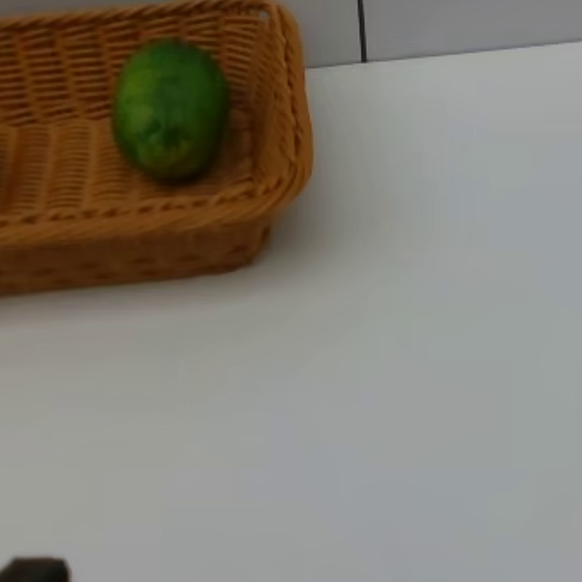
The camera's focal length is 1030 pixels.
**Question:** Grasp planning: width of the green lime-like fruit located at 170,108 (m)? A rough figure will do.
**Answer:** roughly 0.06 m

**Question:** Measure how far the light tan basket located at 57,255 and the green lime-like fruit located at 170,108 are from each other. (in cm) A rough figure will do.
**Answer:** roughly 9 cm

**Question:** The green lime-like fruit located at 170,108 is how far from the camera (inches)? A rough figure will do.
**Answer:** roughly 19 in

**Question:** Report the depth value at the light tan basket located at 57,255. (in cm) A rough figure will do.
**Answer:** roughly 47 cm

